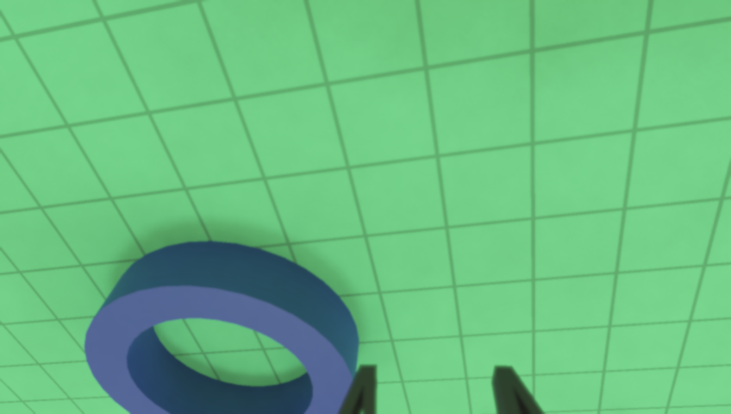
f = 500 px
<question>fingertips—the roll of tape at x=230, y=297 distance in cm?</question>
<answer>9.1</answer>
<question>How far left or right of the fingertips is pixel x=163, y=288 in cm? Count right as positive.</question>
<answer>-8.6</answer>
<question>For the fingertips, which is closer: pixel x=685, y=307 or pixel x=477, y=94?</question>
<answer>pixel x=477, y=94</answer>
<question>How far ahead of the fingertips, along the gripper's axis, is pixel x=163, y=288 in cm?</question>
<answer>5.6</answer>
